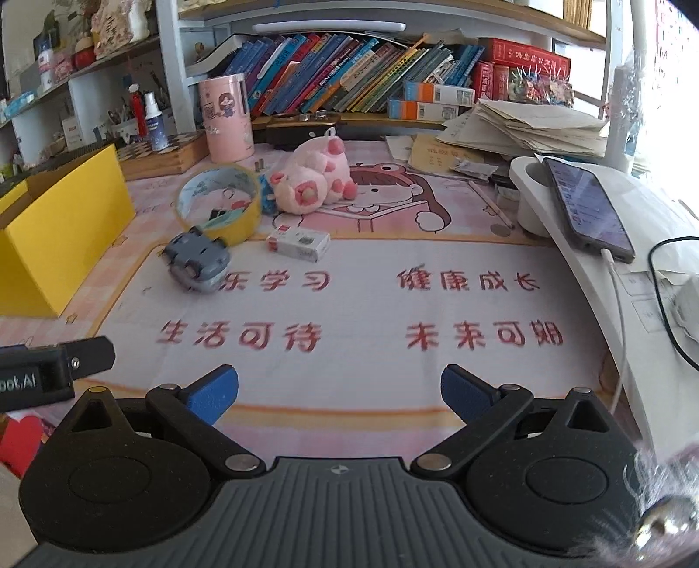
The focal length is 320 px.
Pixel <219, 294> lies at roughly 27.9 centimetres from the camera.
The wooden box at pixel <168, 153> lies at roughly 50.4 centimetres from the camera.
As far as I can tell, the pink cylindrical holder at pixel <227, 118> is 48.7 centimetres from the camera.
The camera sees the small white box at pixel <298, 246> at a depth of 30.3 centimetres.
Seen from the camera, pixel <147, 165> lies further off than the phone at pixel <586, 208> by about 28.0 centimetres.
